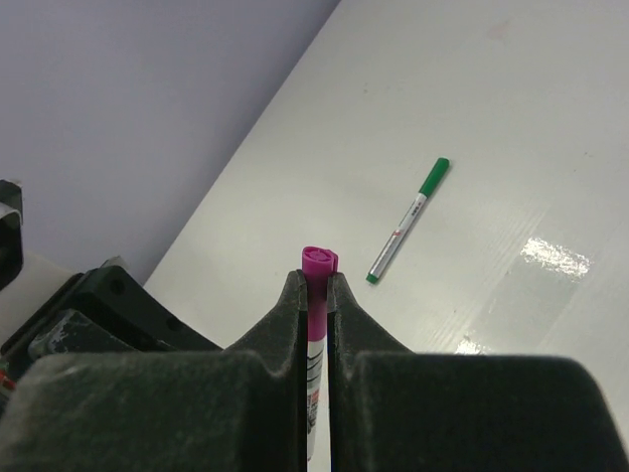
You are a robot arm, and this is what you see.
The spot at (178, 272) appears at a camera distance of 660 mm.
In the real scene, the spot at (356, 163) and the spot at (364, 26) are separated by 280 mm, point to point.
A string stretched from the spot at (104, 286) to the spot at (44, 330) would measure 29 mm.
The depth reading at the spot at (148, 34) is 610 mm.
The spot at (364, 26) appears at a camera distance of 621 mm.
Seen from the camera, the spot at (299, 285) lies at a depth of 126 mm.
